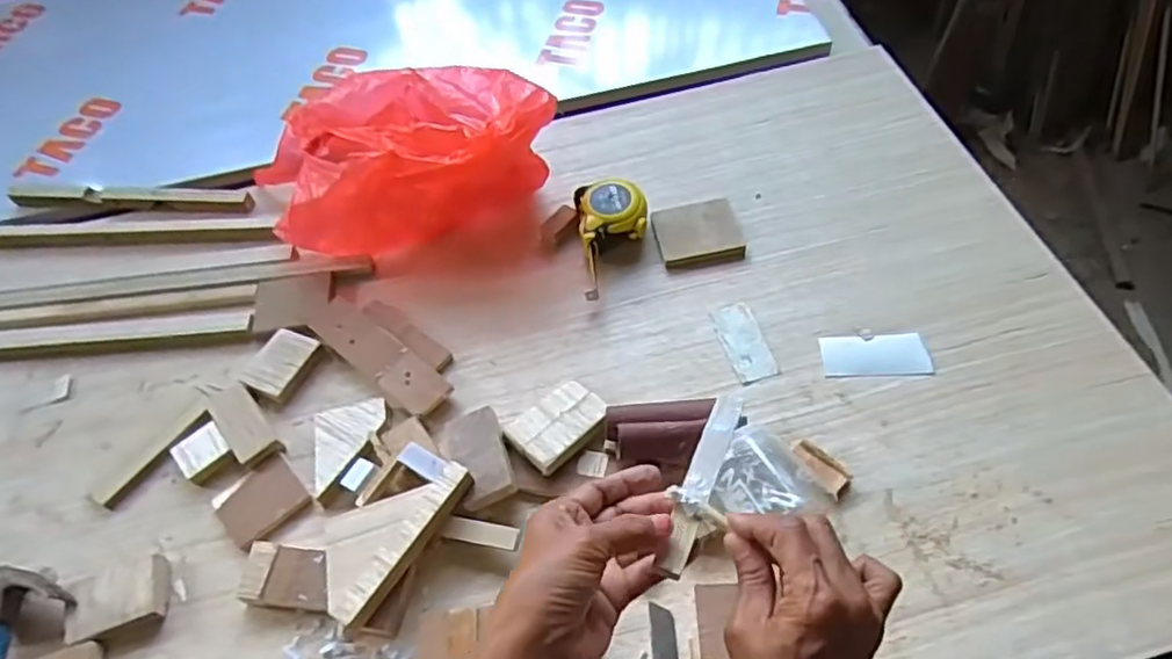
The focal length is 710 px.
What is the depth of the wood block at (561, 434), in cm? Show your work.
Opposite edges: (523, 455), (594, 392)
Physical size ≈ 8.0 cm
Apparent size = sqrt((594 - 523)^2 + (455 - 392)^2) = 95 px
Distance = focal length * physical size / apparent size = 710 * 8.0 / 95 = 59.8 cm
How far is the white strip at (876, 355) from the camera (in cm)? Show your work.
Opposite edges: (821, 358), (930, 354)
Physical size ≈ 9.5 cm
Apparent size = sqrt((930 - 821)^2 + (358 - 354)^2) = 109 px
Distance = focal length * physical size / apparent size = 710 * 9.5 / 109 = 61.9 cm
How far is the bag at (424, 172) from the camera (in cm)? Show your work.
Opposite edges: (254, 178), (543, 158)
Physical size ≈ 29.7 cm
Apparent size = sqrt((543 - 254)^2 + (178 - 158)^2) = 290 px
Distance = focal length * physical size / apparent size = 710 * 29.7 / 290 = 72.7 cm
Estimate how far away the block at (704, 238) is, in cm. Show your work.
Opposite edges: (656, 242), (741, 227)
Physical size ≈ 8.6 cm
Apparent size = sqrt((741 - 656)^2 + (242 - 227)^2) = 86 px
Distance = focal length * physical size / apparent size = 710 * 8.6 / 86 = 71.0 cm
